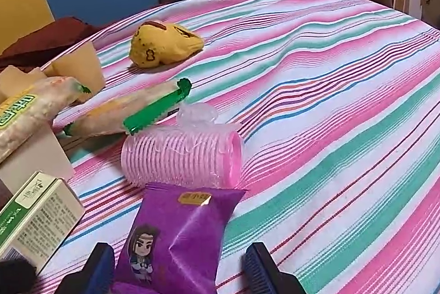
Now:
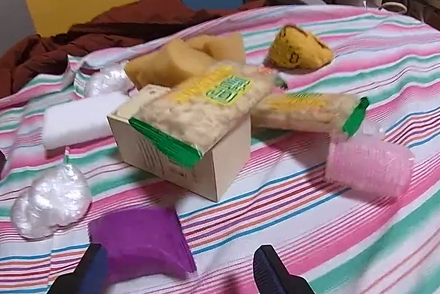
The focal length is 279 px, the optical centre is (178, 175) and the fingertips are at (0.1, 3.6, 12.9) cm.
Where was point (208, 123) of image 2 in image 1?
out of view
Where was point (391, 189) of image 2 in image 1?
[204, 181]
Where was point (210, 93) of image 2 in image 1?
out of view
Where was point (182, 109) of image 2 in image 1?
out of view
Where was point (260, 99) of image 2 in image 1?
[53, 112]
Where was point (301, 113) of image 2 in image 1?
[102, 116]
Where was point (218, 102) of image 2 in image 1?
out of view
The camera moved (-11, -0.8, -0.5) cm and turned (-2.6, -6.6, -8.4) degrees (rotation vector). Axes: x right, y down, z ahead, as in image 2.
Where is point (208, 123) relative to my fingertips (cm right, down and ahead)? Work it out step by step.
Match in image 1: out of view, so can't triangulate
Depth by eye ≈ 14.7 cm
Right of the camera = (x - centre x) * depth / focal length = (208 - 178) * 14.7 / 279 = 1.6 cm
Down from the camera = (y - centre y) * depth / focal length = (123 - 175) * 14.7 / 279 = -2.7 cm
From the fingertips = (right, down, depth) - fingertips = (1.6, -2.7, 14.7) - (0.1, 3.6, 12.9) = (1.5, -6.3, 1.8) cm
Between the fingers? no
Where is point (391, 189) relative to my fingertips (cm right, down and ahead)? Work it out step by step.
Match in image 1: (204, 181)
Lens distortion: too large to triangulate
Depth by eye ≈ 14.2 cm
Right of the camera ≈ 13.9 cm
Down from the camera ≈ 0.9 cm
From the fingertips = (right, down, depth) - fingertips = (13.9, 0.9, 14.2) - (0.1, 3.6, 12.9) = (13.8, -2.7, 1.3) cm
Between the fingers? no
